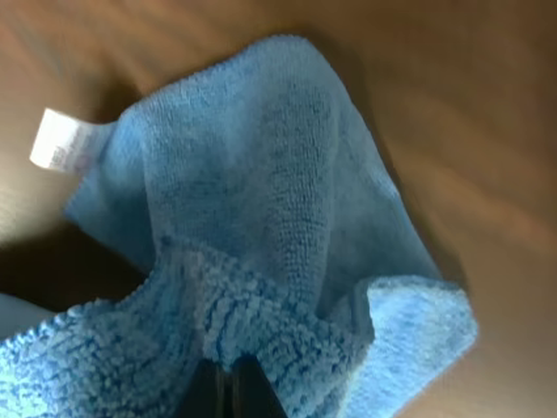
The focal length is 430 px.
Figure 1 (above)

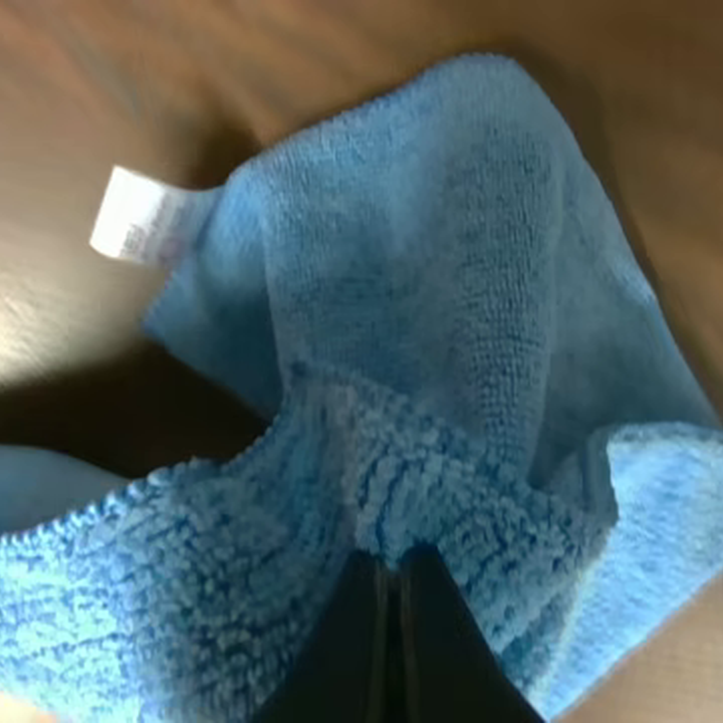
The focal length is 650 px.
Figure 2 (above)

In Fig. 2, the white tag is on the left.
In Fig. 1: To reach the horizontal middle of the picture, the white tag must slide right.
